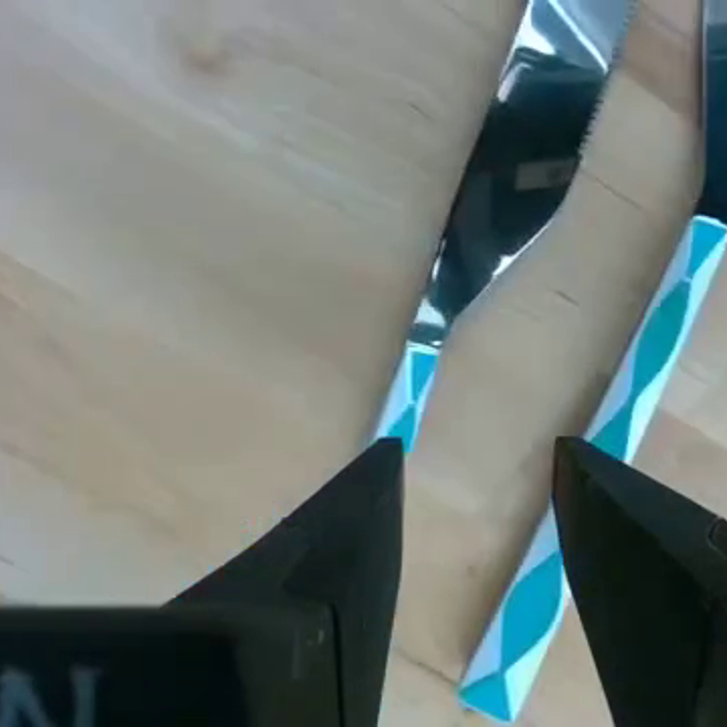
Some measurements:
How far does the hand need to go straight ahead to be even with the striped handle seen at (499, 679) in centimeters? -> 2.7 centimeters.
How far does the hand need to go straight ahead to be even with the serrated knife seen at (522, 168) in centimeters? -> 2.1 centimeters.
Calculate the end-effector-frame translation, excluding approach, that aligns the gripper with the striped handle seen at (499, 679). In centimeters, please. -> Right: 0.7 centimeters, down: 7.4 centimeters.
What translation, sideways and vertical only, points the jaws at the serrated knife seen at (522, 168) in centimeters? -> Right: 0.6 centimeters, up: 4.7 centimeters.
